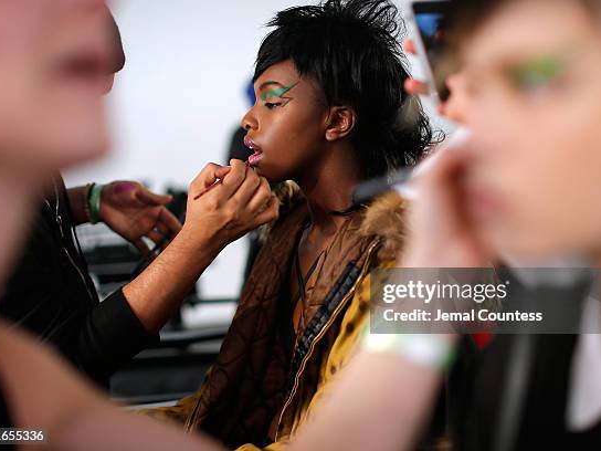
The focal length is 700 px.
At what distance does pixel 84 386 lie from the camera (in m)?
0.63

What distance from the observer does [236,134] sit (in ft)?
5.99

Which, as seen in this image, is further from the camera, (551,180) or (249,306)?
(249,306)

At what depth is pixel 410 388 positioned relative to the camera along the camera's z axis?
542mm

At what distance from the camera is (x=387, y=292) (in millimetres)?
700

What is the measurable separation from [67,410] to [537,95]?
1.49 ft

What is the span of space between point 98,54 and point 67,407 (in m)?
0.30

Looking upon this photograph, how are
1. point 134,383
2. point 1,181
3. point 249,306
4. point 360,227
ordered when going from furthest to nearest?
point 134,383 → point 249,306 → point 360,227 → point 1,181

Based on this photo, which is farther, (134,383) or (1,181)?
(134,383)

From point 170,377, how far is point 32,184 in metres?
2.61

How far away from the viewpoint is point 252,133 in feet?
4.02

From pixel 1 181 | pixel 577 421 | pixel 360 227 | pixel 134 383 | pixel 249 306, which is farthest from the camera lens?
pixel 134 383

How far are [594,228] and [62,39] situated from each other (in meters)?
0.39

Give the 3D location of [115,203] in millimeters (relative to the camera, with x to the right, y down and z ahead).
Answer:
(-397, -46, 1512)

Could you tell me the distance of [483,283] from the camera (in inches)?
25.1

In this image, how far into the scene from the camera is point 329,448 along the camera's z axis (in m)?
0.56

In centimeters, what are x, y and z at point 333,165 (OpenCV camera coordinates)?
(6, -11, 126)

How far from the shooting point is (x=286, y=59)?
49.1 inches

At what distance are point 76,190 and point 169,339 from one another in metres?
1.70

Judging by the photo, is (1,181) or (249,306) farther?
(249,306)

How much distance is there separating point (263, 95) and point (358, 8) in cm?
24

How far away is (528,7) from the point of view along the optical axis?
520 mm

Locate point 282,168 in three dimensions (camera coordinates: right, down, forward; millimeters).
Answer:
(-32, -99, 1224)
